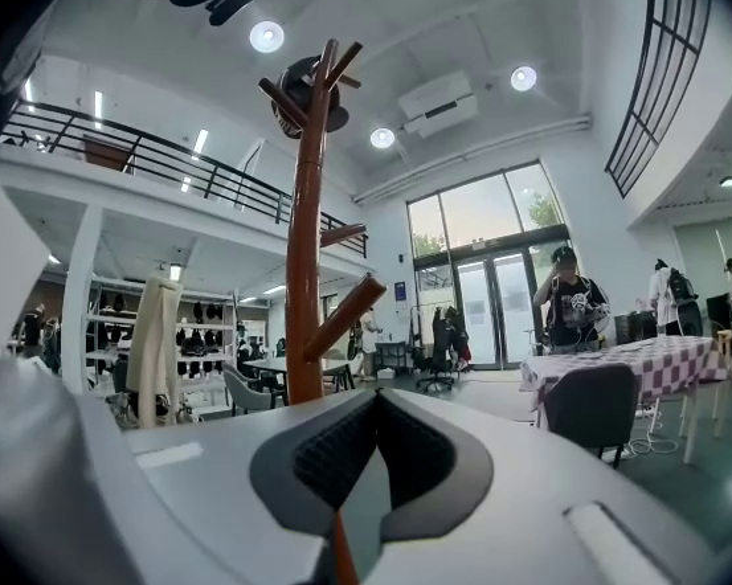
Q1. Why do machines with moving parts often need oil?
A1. Oil reduces friction and wear between the parts that rub together.

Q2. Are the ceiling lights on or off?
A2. On

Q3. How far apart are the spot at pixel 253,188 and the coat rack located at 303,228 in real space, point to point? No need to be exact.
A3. around 3.8 metres

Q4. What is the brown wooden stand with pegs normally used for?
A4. Hanging hats and coats

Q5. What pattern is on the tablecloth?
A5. It has a checkered pattern in purple and white.

